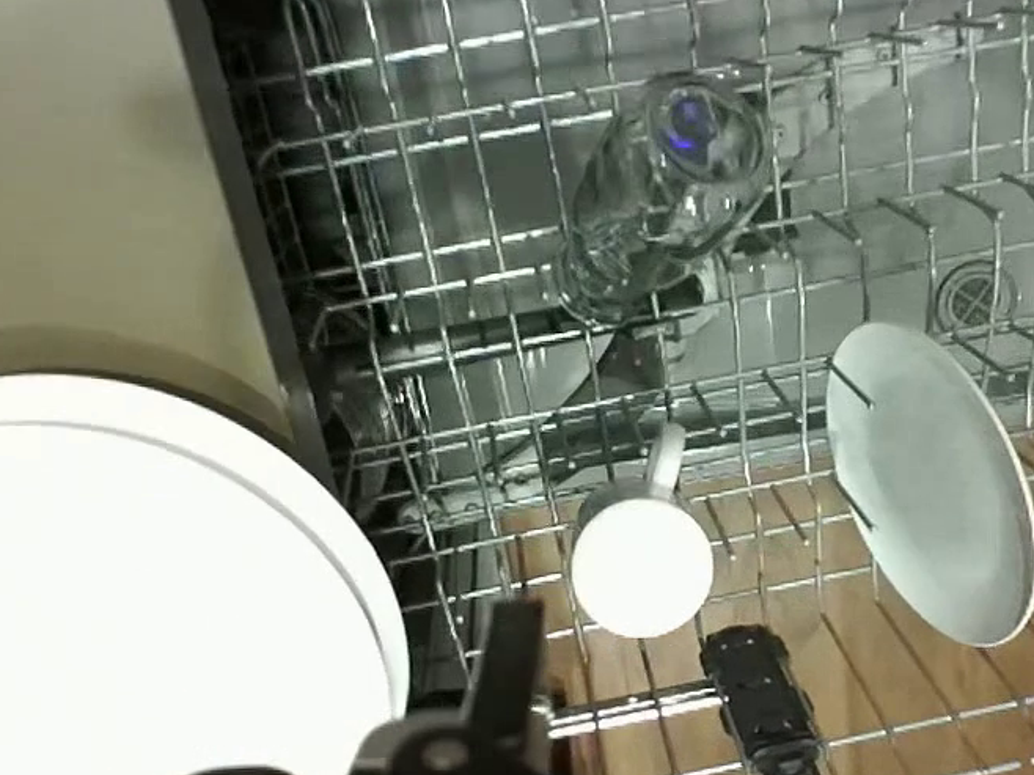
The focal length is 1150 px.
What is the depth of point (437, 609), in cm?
77.0
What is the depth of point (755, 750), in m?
0.69
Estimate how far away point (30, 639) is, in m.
0.36
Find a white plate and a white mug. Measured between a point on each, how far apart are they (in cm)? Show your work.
White plate: pixel (934, 483), depth ≈ 66.4 cm
White mug: pixel (641, 566), depth ≈ 65.8 cm
Difference in the image plane ≈ 17.5 cm
Depth difference = 66.4 - 65.8 = 0.6 cm
Total distance = √(difference in the image plane² + depth difference²) = √(17.5² + 0.6²) = 17.5 cm
